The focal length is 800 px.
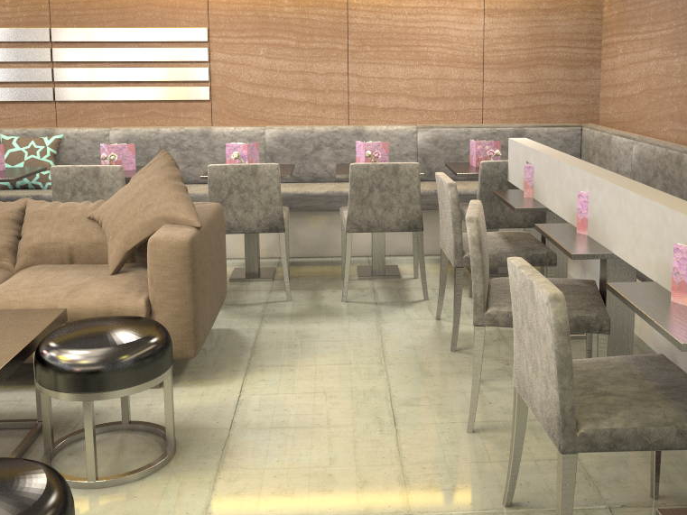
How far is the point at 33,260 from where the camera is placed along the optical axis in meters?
3.61

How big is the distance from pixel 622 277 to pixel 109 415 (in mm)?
1949

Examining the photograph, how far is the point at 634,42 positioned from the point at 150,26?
325 centimetres

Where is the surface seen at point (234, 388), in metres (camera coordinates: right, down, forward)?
(-0.43, 0.52, 3.28)

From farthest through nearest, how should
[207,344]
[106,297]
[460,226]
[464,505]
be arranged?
[207,344], [460,226], [106,297], [464,505]

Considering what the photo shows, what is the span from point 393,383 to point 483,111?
2.92m

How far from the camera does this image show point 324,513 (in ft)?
7.83

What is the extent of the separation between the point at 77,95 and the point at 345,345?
3.03 m

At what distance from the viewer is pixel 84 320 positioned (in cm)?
274

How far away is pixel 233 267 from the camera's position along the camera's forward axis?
5156mm

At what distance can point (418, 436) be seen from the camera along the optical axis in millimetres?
2838

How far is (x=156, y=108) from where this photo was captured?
5.61 meters

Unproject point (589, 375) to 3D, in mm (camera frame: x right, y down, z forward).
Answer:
(653, 312, 2122)

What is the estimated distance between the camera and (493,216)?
4.33 m

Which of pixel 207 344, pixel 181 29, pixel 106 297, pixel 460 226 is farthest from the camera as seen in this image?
pixel 181 29

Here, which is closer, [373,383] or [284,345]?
[373,383]

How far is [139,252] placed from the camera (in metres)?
3.61

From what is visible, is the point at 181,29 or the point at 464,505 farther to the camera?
the point at 181,29

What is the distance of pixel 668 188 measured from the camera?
4.07 m

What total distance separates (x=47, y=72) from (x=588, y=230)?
4.12 metres

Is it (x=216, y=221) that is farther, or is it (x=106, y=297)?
(x=216, y=221)

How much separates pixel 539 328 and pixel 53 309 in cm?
182

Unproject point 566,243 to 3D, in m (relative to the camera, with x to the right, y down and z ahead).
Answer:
(0.78, -0.05, 2.77)
